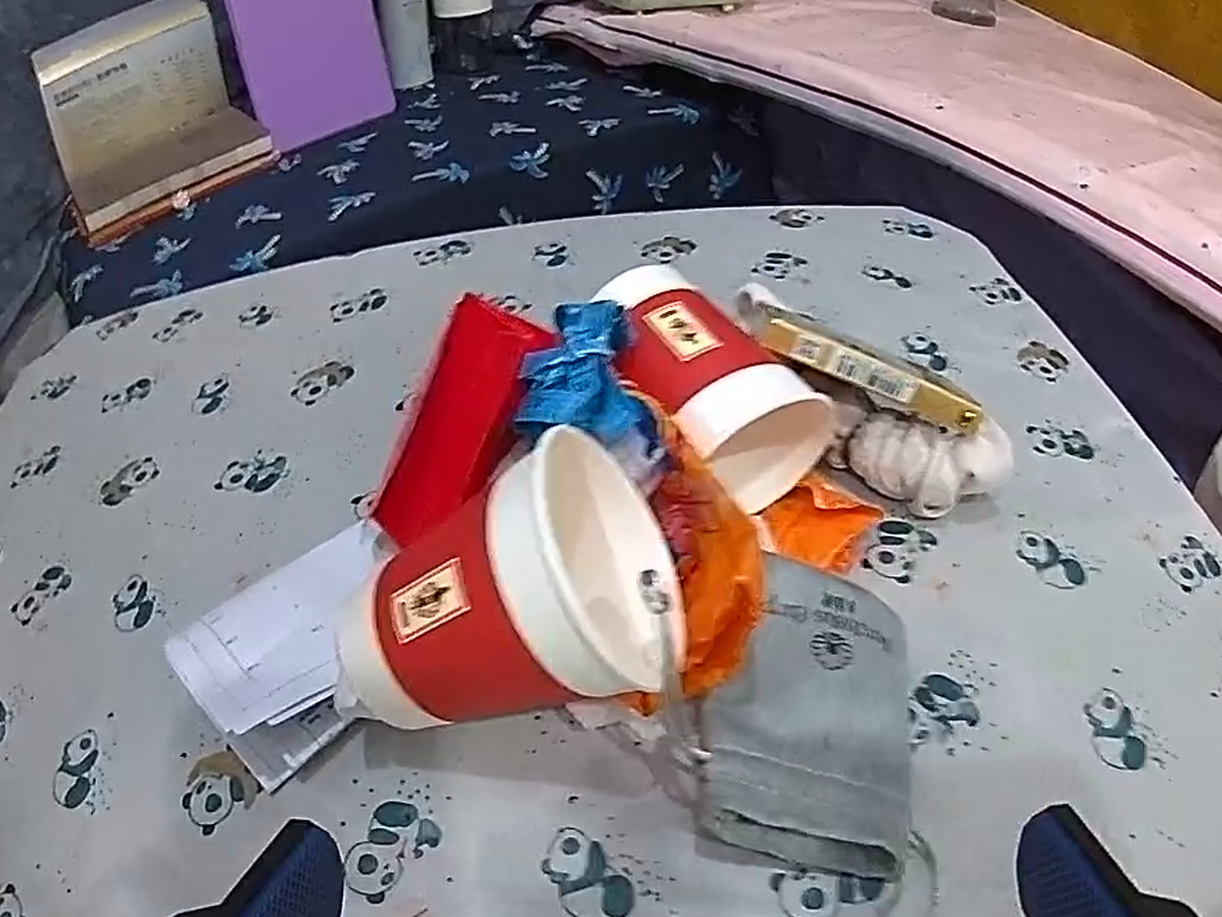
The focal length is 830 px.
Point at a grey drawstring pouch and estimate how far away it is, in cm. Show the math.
Position in the image: (812, 726)
Edge pixels: (804, 564), (804, 867)
Apparent size = 867 - 564 = 303 px
Real size ≈ 9.6 cm
Depth = focal length × real size / apparent size = 830 × 9.6 / 303 = 26.3 cm
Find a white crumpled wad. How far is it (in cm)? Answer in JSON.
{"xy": [926, 463], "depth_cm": 31.3}
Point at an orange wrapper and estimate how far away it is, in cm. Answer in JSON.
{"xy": [717, 564], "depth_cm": 22.7}
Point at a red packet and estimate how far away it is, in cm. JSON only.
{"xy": [455, 416], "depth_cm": 25.4}
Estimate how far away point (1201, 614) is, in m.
0.296
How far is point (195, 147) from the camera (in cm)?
66.2
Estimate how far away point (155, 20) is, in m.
0.613
